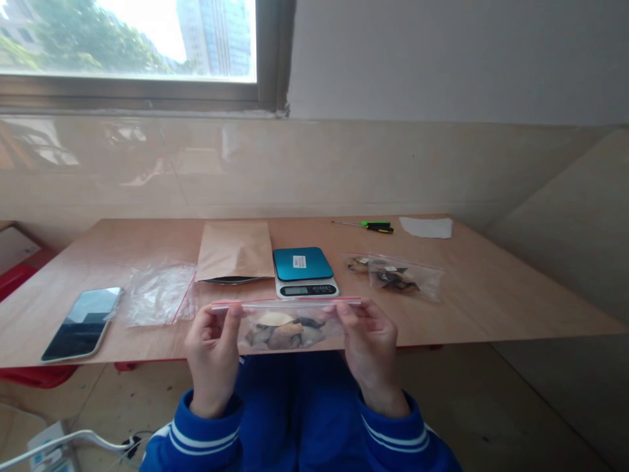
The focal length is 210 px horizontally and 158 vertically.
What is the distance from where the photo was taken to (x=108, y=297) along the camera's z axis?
353 millimetres

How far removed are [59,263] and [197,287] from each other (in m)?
0.370

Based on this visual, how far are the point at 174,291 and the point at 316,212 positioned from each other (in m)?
0.504

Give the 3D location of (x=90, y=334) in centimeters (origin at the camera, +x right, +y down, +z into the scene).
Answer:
(-38.2, 22.6, 29.0)

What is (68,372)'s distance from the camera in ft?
1.998

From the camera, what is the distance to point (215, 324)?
0.223 m

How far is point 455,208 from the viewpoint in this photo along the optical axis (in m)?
0.865

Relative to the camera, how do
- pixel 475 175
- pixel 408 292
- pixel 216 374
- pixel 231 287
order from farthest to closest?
pixel 475 175 → pixel 408 292 → pixel 231 287 → pixel 216 374

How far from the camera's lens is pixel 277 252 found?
1.743 ft

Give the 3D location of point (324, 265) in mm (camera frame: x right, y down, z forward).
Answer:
(21, 94, 513)

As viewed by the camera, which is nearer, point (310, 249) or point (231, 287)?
point (231, 287)

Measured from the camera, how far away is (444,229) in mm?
789

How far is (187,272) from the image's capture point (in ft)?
1.468

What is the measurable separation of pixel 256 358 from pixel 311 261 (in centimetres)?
30.8

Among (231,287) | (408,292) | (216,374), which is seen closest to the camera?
(216,374)

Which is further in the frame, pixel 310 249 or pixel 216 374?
pixel 310 249

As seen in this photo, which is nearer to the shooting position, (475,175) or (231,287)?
(231,287)

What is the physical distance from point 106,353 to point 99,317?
0.084m

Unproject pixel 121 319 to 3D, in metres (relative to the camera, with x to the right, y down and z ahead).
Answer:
(-0.348, 0.205, 0.319)

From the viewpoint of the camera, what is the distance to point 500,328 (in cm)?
47.2

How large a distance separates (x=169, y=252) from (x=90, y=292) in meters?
0.188

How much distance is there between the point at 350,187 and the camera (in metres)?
0.684

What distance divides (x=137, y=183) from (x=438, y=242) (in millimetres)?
963
